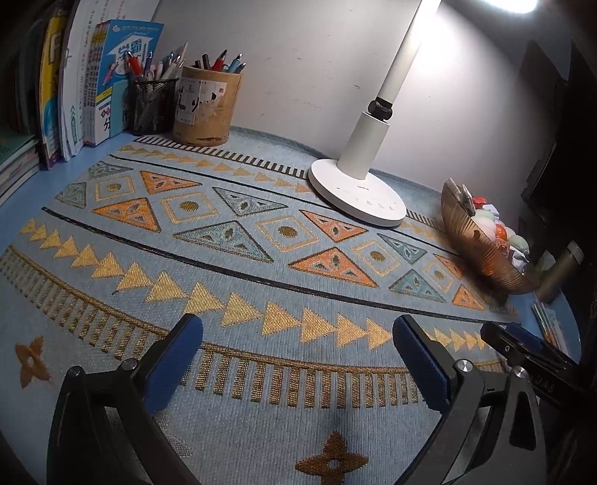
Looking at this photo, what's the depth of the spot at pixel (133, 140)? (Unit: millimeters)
276 mm.
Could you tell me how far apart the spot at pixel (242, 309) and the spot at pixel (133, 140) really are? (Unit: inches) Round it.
13 in.
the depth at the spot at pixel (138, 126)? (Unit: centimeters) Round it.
29 cm.
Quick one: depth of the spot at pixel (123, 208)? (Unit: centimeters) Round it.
17 cm.
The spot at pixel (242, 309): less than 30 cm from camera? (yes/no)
Yes.
